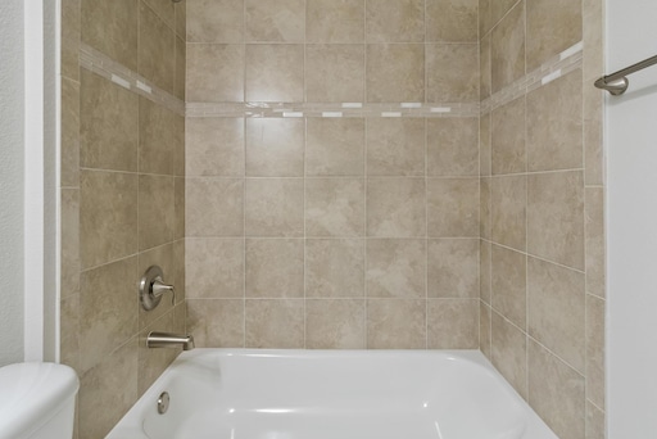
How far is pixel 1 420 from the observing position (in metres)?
0.65

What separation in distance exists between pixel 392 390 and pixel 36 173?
1.67 meters

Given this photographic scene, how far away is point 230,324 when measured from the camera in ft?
6.62

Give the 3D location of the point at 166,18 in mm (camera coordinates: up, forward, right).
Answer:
(849, 1710, -686)

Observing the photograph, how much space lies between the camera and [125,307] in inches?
54.1

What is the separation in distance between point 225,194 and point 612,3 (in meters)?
1.61

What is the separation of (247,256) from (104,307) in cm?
81

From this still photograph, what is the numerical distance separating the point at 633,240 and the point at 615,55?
451 millimetres

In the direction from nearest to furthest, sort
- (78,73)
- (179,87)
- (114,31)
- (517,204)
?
(78,73)
(114,31)
(517,204)
(179,87)

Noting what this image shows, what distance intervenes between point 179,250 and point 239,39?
3.46 feet

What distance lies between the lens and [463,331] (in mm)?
2008

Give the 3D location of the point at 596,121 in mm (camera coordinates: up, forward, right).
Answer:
(255, 1056, 694)

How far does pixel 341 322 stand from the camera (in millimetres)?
2010

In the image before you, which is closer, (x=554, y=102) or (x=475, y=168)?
(x=554, y=102)

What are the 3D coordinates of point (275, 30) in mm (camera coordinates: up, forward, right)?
(916, 1958, -257)

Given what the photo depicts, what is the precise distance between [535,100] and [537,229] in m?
0.44

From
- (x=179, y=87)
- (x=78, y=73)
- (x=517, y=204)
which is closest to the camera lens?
(x=78, y=73)

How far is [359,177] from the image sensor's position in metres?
1.98

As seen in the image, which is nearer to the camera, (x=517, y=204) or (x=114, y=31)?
(x=114, y=31)

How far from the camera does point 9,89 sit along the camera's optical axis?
93 centimetres

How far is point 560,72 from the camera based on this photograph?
4.01 ft

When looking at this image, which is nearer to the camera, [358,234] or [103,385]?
[103,385]

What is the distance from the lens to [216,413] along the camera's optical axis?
189 cm
